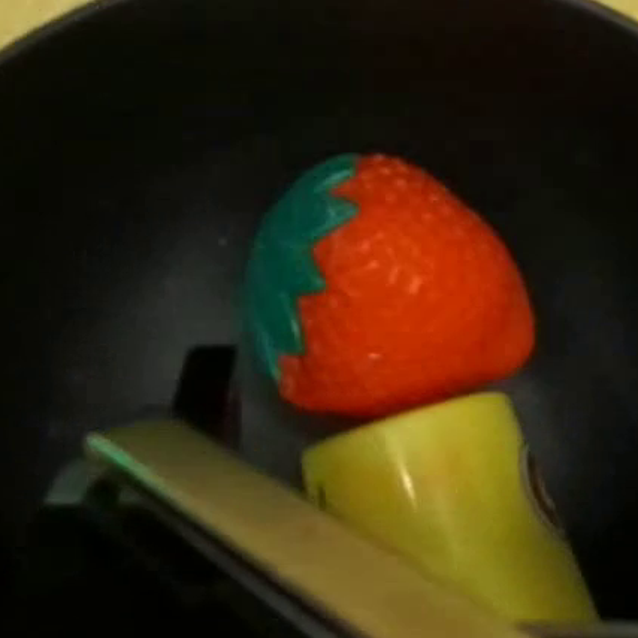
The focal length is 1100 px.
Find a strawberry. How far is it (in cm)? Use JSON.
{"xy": [389, 308], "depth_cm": 17.5}
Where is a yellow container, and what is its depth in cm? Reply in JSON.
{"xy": [428, 483], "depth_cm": 17.0}
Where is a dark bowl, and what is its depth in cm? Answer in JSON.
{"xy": [9, 281], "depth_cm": 17.9}
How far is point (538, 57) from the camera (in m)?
0.167
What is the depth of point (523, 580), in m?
0.168
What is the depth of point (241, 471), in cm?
11.0
